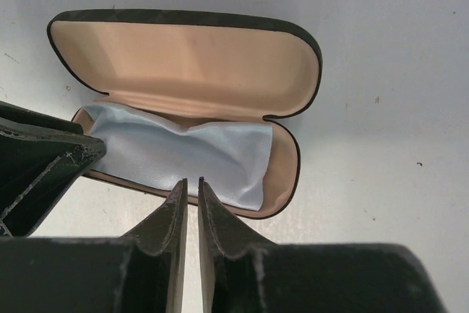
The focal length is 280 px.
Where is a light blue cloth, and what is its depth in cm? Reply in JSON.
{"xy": [161, 152], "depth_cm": 18.7}
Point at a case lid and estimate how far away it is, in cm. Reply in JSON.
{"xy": [184, 63], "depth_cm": 17.0}
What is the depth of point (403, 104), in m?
0.161
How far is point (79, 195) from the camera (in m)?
0.245
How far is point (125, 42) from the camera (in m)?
0.168
